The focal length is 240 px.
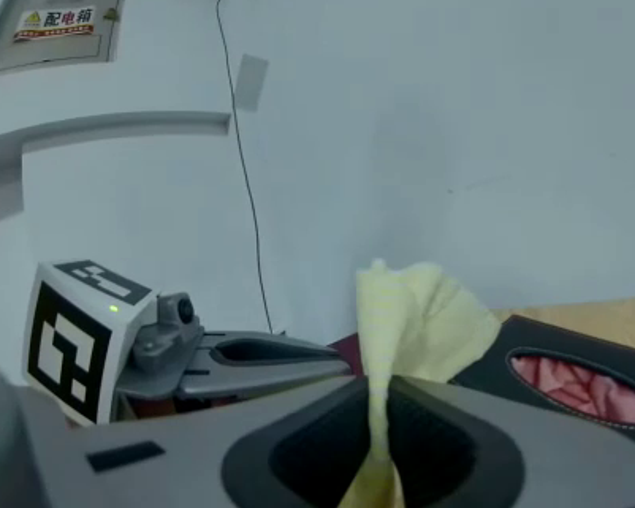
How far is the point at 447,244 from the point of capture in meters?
0.469

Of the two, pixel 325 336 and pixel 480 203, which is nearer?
pixel 480 203

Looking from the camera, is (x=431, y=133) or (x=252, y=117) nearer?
(x=431, y=133)

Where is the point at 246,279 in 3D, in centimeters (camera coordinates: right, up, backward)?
(-24.5, -8.5, -82.8)

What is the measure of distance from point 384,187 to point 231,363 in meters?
0.518

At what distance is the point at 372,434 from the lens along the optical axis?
0.092m

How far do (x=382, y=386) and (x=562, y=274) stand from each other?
0.478 m

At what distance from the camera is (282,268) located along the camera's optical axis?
95.0 cm

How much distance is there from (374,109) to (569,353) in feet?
1.962

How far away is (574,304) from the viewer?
0.869 ft

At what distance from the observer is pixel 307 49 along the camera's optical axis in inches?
24.34

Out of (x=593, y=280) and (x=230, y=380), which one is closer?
(x=230, y=380)

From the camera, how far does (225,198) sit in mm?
807

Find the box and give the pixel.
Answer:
[607, 394]

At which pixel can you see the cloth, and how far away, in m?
[407,317], 0.107 m

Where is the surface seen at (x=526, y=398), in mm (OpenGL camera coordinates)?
(133, -99, -104)

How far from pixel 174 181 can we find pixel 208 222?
0.162m

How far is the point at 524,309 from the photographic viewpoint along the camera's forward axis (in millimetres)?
329

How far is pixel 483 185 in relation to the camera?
0.386 meters
